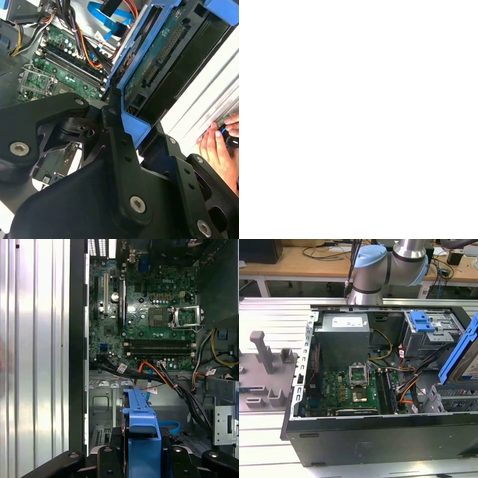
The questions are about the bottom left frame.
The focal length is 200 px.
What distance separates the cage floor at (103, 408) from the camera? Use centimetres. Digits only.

44.4

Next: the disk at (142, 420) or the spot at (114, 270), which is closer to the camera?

disk at (142, 420)

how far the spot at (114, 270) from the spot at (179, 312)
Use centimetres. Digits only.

17.2

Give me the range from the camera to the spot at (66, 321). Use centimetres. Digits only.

45.0

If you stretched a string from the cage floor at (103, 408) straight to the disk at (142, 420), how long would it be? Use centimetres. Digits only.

32.7

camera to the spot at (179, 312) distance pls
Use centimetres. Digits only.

44.2

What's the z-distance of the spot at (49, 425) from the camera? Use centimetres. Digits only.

44.4

